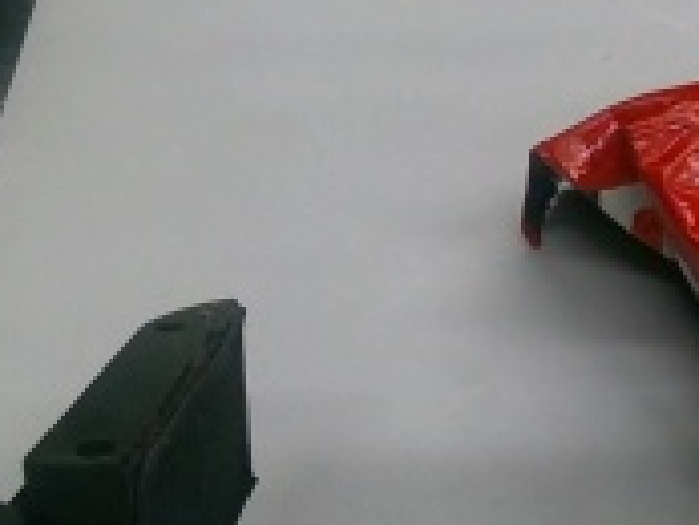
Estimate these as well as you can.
I'd like the distance from the camera to the spot at pixel (563, 341). [m] Answer in JSON.
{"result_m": 0.148}
What's the z-distance of the spot at pixel (58, 14) from the camera in m? Answer in JSON.
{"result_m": 0.221}
Depth estimate for the spot at pixel (195, 123), please. [m] Answer in JSON.
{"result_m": 0.190}
Depth to the spot at pixel (240, 86), please. [m] Answer in JSON.
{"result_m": 0.197}
For this image, is the spot at pixel (82, 341) less than 0.2 m away from the camera? Answer in JSON.
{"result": true}
Checking: how far is the spot at pixel (18, 470) from my camera right now in m? Answer in JSON.
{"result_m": 0.136}
Let me know the depth of the spot at pixel (260, 369). [m] Answer in JSON.
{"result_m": 0.148}
